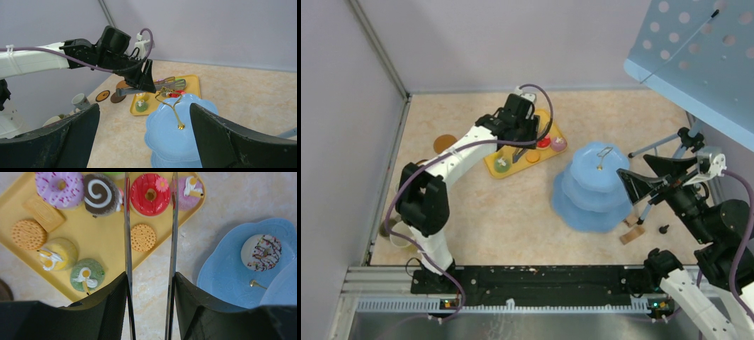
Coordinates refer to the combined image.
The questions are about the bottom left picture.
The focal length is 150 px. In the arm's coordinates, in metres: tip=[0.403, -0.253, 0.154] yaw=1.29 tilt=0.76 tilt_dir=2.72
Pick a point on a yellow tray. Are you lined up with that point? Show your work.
Yellow tray: pixel (91, 238)
Where the gripper would land if it went straight down: (141, 258)
Gap right in the picture ≈ -0.086 m
Gap up in the picture ≈ 0.036 m
Picture right, in the arm's axes = (cos(yaw), sin(yaw)) = (cos(1.29), sin(1.29)) = (0.277, 0.961)
Picture up, in the arm's axes = (-sin(yaw), cos(yaw)) = (-0.961, 0.277)
Move = gap right × picture right + gap up × picture up = -0.086 × (0.277, 0.961) + 0.036 × (-0.961, 0.277) = (-0.058, -0.073) m
New position = tip + move = (0.403, -0.253) + (-0.058, -0.073) = (0.345, -0.326) m
Length of the move = √((-0.058)² + (-0.073)²) = 0.093 m
Lined up (within 0.02 m)? 0.093 ≥ 0.02, so no
